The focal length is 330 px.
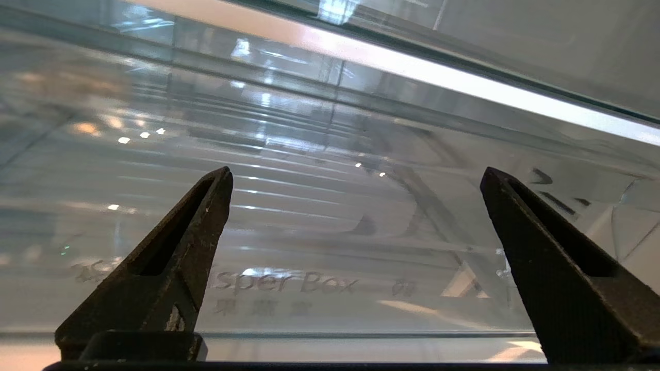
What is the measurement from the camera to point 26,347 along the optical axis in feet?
0.491

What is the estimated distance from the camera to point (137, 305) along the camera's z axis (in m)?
0.068

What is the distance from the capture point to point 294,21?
114 millimetres
